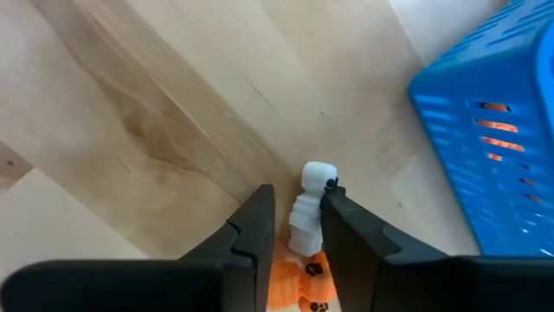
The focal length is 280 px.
Of the surface at <365, 296> and the surface at <459, 55>, the lower depth value goes to the surface at <365, 296>.
The estimated distance from the surface at <365, 296> to the orange trinket at <296, 279> is 0.038m.
In this image, the depth of the orange trinket at <296, 279> is roughly 0.101m.
Along the camera's viewing axis, the surface at <260, 127> is 0.098m out.
